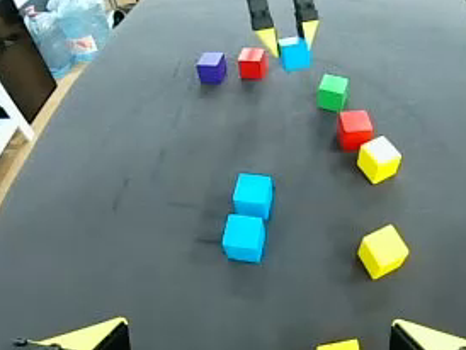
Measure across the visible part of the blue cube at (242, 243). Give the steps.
True size ≈ 3.9 cm
Edge pixels: (240, 261), (247, 217)
Size in the image = √((247 − 240)² + (261 − 217)²) = 45 px
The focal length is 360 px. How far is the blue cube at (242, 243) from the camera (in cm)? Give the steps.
Depth = focal length × true size / size in the image = 360 × 3.9 / 45 = 31.2 cm
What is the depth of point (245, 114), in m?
0.425
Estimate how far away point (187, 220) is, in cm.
35.1
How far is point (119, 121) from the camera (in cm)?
44.4
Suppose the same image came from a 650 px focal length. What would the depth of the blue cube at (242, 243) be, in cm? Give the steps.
Depth = focal length × true size / size in the image = 650 × 3.9 / 45 = 56.3 cm
